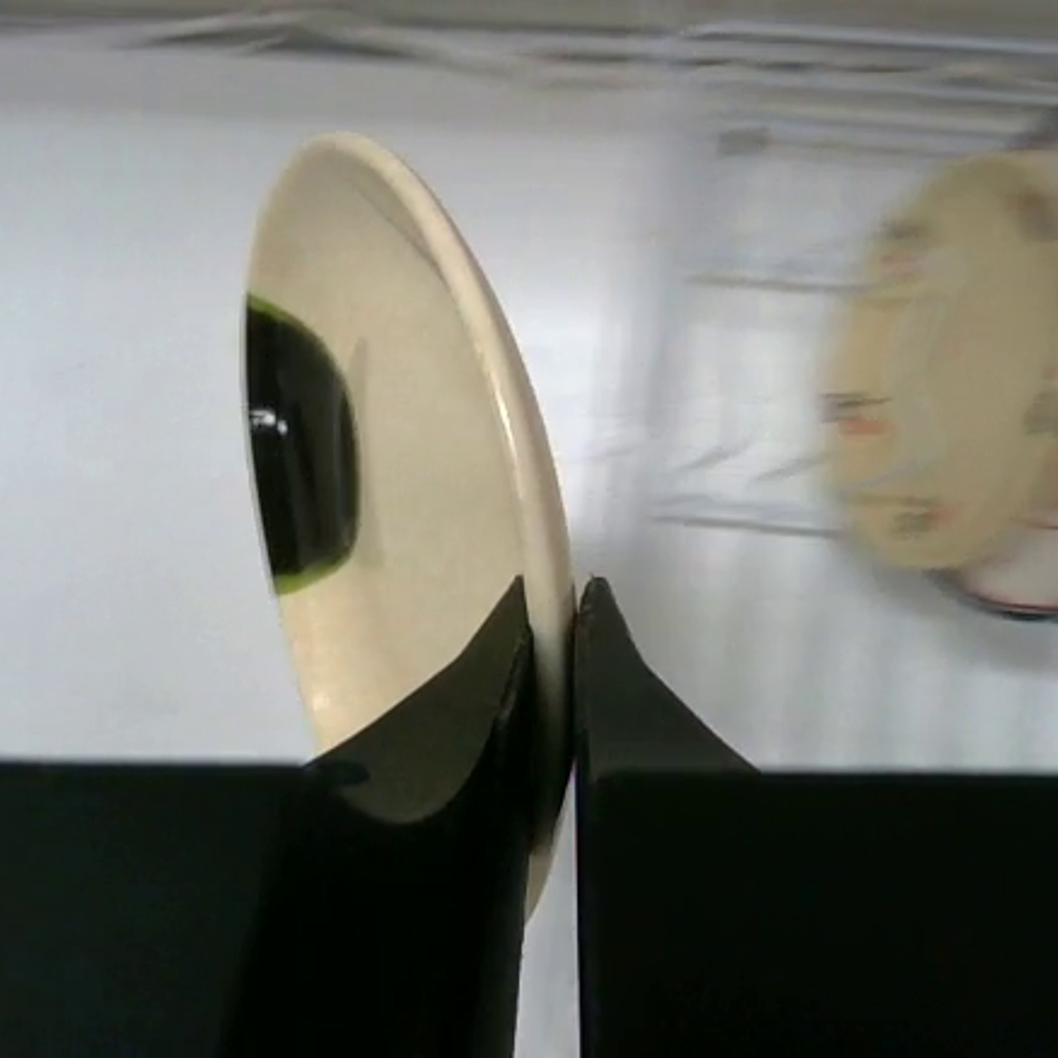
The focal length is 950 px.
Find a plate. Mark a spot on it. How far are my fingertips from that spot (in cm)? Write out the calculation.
Where the fingertips would meet: at (566, 598), depth ≈ 14.9 cm
Plate: at (957, 375), depth ≈ 35.2 cm
Forward = object depth − fingertip depth = 35.2 − 14.9 = 20.3 cm
Right of the fingertips ≈ 13.7 cm
Down from the fingertips ≈ -6.0 cm
Straight-line distance = √(forward² + right² + down²) = √(20.3² + 13.7² + (-6.0)²) = 25.2 cm
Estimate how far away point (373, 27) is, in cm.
46.6
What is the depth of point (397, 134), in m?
0.458
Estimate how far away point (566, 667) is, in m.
0.104
